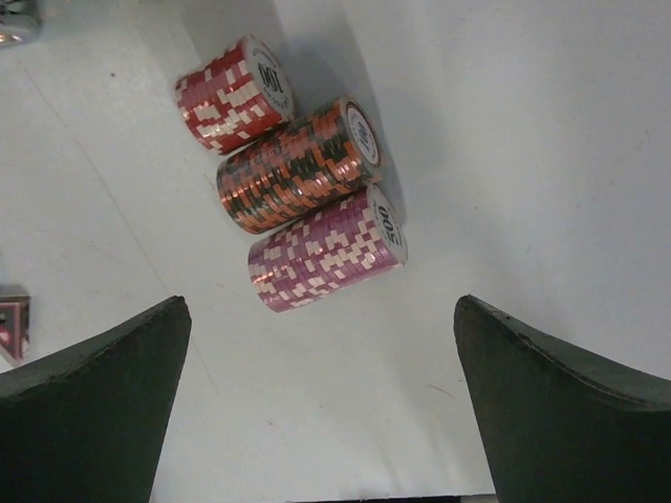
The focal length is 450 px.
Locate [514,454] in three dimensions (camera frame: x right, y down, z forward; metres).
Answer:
(0.040, 0.046, 0.103)

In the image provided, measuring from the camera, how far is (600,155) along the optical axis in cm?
19.2

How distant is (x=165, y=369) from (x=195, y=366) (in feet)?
0.61

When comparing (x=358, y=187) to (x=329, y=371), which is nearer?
(x=358, y=187)

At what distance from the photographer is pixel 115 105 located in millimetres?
242

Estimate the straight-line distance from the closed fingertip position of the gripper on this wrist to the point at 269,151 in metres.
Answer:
0.08

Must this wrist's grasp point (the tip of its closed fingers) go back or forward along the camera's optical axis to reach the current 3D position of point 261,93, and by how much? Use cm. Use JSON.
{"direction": "forward", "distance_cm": 3.1}

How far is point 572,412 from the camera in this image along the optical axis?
0.259ft

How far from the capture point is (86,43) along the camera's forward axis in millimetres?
233

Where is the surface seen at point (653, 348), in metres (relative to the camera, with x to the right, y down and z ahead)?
(0.150, 0.046, 0.216)

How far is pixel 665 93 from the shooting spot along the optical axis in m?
0.18

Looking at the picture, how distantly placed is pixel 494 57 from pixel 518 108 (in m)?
0.02

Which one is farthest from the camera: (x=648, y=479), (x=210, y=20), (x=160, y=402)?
(x=210, y=20)

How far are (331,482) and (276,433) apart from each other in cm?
5.1

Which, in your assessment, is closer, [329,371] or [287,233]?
[287,233]

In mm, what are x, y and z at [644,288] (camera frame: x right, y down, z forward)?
(139, 17, 207)

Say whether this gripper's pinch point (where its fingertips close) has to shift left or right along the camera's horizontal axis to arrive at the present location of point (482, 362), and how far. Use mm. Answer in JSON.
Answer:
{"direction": "right", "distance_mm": 45}

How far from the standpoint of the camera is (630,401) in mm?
65

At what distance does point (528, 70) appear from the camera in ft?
0.61

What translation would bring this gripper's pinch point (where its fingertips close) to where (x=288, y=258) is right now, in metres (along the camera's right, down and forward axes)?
(-0.016, -0.015, 0.056)

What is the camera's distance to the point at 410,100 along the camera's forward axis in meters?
0.20

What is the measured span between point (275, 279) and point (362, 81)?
3.89 inches

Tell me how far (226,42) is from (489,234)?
6.10 inches

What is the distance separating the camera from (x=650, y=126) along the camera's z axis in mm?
183

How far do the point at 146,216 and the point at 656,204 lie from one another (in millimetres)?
258

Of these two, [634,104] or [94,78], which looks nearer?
[634,104]

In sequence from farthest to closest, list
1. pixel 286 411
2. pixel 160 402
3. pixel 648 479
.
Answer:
pixel 286 411
pixel 160 402
pixel 648 479
